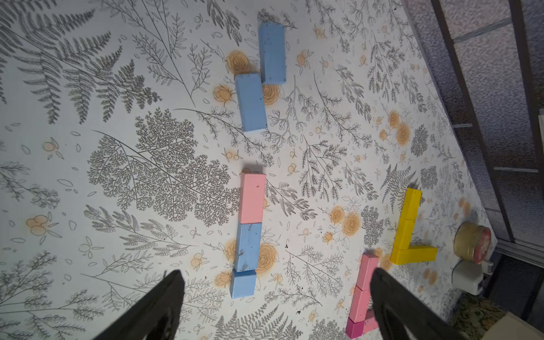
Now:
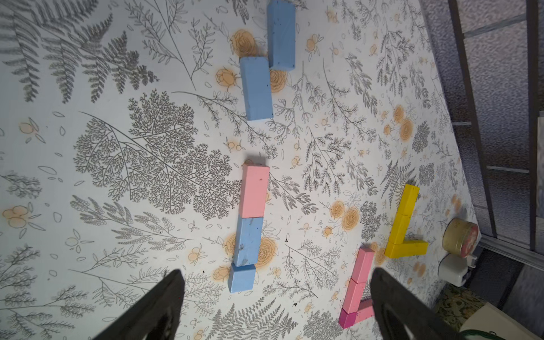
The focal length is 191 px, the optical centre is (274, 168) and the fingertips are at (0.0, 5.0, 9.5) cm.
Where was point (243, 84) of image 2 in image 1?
[238, 99]
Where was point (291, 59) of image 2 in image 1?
[282, 73]
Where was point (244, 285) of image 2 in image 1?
[245, 291]
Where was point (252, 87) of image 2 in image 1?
[246, 101]
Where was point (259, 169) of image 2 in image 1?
[255, 176]
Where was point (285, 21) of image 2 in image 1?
[275, 40]
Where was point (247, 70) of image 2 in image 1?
[241, 86]
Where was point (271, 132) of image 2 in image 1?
[266, 141]
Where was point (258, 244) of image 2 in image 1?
[258, 249]
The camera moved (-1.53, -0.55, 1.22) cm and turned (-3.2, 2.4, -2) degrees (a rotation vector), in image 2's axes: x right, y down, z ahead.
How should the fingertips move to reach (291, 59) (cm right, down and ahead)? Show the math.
Match in image 1: (282, 73)
Lens distortion: small
Corrected for the turn = (282, 73) rotated by (3.2, -2.4, 2) degrees = (278, 60)
Shift in x = 278 - 291 = -13 px
Pixels from centre = 278 - 274 = 4 px
Depth = (focal length * move right - pixels from centre * move ahead) / shift = (191 * (-1.53) - 4 * 1.22) / (-13) = (-292.23 - 4.88) / (-13) = -297.11 / (-13) = 22.9 cm
Right of the camera ~ 2.0 cm
Down from the camera ~ -12.3 cm
Offset = (right, down, depth) - fingertips = (2.0, -12.3, 22.9) - (0.0, 5.0, 9.5) = (2.0, -17.3, 13.4) cm
Would the fingertips close on that exact spot? no
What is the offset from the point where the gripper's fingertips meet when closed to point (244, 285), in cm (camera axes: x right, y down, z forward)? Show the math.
Match in image 1: (245, 291)
Lens distortion: small
Corrected for the turn = (245, 291) rotated by (3.2, -2.4, 2) degrees = (234, 276)
Shift in x = 234 - 244 = -10 px
Pixels from centre = 234 - 274 = -40 px
Depth = (focal length * move right - pixels from centre * move ahead) / shift = (191 * (-1.53) - (-40) * 1.22) / (-10) = (-292.23 - (-48.8)) / (-10) = -243.43 / (-10) = 24.3 cm
Right of the camera ~ -3.8 cm
Down from the camera ~ 13.9 cm
Offset = (right, down, depth) - fingertips = (-3.8, 13.9, 24.3) - (0.0, 5.0, 9.5) = (-3.8, 8.9, 14.8) cm
Would the fingertips close on that exact spot? no
